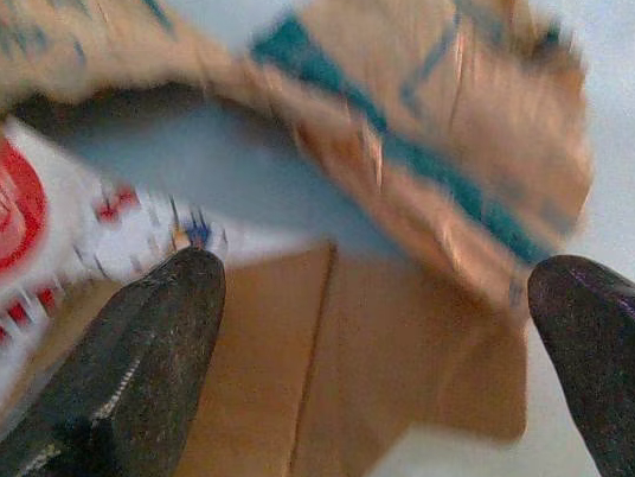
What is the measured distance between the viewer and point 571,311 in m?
0.080

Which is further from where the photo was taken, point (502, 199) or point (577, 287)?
point (502, 199)

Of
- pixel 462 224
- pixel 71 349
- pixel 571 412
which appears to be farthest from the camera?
pixel 462 224

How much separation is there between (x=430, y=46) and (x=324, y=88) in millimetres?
31

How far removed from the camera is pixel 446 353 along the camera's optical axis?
0.336ft

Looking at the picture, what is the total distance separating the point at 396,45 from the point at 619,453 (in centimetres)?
10.4

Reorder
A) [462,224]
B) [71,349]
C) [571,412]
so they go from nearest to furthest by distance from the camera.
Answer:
[71,349] < [571,412] < [462,224]

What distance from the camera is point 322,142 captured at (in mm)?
124

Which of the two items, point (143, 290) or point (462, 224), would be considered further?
point (462, 224)

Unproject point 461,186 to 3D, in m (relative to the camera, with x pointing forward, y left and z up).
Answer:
(0.114, -0.034, 0.012)

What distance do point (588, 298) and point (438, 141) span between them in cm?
5.9

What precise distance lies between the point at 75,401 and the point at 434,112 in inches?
4.09

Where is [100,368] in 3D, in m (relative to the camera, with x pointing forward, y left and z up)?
(0.062, 0.027, -0.016)

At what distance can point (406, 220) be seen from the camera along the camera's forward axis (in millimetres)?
109

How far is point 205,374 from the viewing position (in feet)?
0.308

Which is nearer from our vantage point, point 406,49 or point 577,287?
point 577,287

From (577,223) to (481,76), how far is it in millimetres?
48

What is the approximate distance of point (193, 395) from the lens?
83 millimetres

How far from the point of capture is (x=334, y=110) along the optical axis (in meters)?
0.125

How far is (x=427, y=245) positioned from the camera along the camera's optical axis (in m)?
0.107

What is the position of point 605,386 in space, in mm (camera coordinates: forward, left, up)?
(73, -45, -23)

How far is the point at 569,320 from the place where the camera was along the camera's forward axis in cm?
8.1

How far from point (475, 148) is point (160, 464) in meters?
0.099
